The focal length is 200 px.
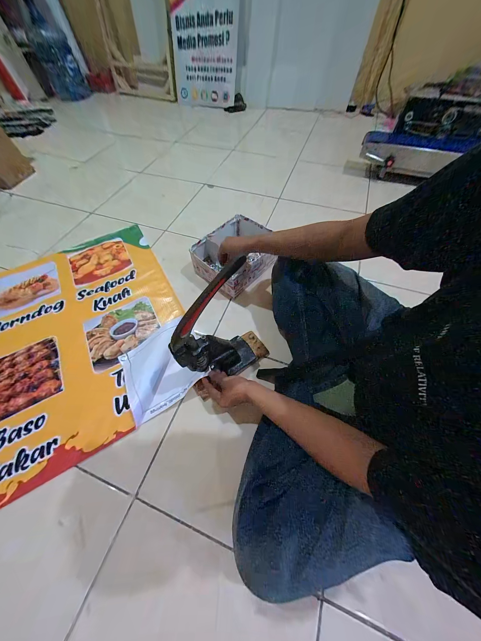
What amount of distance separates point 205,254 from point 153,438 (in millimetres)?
582

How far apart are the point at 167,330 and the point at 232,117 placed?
1.960m

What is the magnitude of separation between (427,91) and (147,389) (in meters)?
1.686

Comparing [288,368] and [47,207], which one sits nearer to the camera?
[288,368]

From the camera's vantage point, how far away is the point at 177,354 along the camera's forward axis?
1.224 feet

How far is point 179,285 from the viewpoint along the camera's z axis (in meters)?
0.745

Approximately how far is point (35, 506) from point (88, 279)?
2.161 ft

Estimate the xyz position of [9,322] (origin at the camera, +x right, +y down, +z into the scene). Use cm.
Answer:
(-77.6, 0.6, 68.4)

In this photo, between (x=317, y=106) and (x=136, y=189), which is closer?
(x=136, y=189)

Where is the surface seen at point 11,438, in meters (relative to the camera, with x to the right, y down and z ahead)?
(-0.565, 0.292, 0.504)

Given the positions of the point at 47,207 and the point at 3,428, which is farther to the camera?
the point at 47,207

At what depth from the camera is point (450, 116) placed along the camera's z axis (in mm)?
882

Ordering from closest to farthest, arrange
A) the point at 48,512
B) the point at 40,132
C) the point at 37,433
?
the point at 48,512 → the point at 37,433 → the point at 40,132

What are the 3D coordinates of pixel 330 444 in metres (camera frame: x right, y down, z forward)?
(0.148, 0.204, 0.334)

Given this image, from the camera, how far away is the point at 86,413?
525mm

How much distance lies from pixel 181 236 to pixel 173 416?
696 mm

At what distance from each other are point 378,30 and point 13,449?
7.259 ft

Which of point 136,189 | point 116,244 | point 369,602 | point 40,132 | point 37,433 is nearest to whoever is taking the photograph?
point 369,602

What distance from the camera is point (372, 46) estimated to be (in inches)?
42.62

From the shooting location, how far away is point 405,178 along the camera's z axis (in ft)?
3.271

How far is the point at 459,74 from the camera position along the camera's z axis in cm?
97.9

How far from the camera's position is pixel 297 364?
0.516m

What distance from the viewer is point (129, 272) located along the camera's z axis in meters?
0.777
